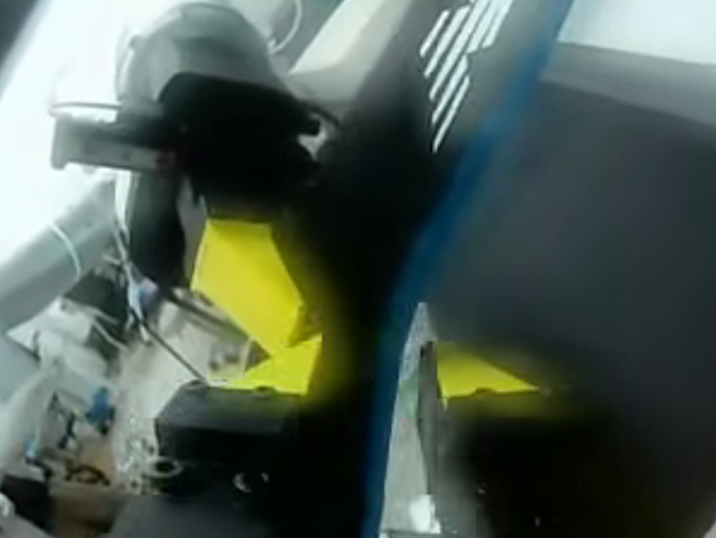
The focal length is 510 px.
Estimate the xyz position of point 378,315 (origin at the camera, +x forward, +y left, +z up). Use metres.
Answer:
(0.094, -0.004, -0.009)

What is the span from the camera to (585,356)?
0.459 m

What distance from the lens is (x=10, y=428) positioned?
1.309ft

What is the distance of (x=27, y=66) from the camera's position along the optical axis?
3453mm

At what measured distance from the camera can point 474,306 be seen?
616 mm

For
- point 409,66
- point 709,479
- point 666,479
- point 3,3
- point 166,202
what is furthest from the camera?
point 3,3

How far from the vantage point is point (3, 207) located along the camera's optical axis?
3.972m

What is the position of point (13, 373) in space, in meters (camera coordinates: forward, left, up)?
(0.419, 0.341, -0.125)

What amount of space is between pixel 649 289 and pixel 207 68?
1.400 ft

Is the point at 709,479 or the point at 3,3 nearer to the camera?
the point at 709,479

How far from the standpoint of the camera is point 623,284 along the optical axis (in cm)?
45.6

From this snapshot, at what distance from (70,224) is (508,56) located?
2.070 feet

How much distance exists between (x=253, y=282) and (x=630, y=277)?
0.433m

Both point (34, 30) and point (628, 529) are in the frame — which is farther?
point (34, 30)

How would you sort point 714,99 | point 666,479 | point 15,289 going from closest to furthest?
1. point 666,479
2. point 714,99
3. point 15,289

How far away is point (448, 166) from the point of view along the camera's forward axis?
8.2 centimetres

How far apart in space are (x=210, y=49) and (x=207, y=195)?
0.109 meters

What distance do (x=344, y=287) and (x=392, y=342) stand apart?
0.020 m

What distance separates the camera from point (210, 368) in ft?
10.346

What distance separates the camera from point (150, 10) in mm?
252

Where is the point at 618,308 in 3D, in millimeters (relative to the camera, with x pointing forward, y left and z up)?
(450, -251, -49)

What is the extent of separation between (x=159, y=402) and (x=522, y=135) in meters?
3.835
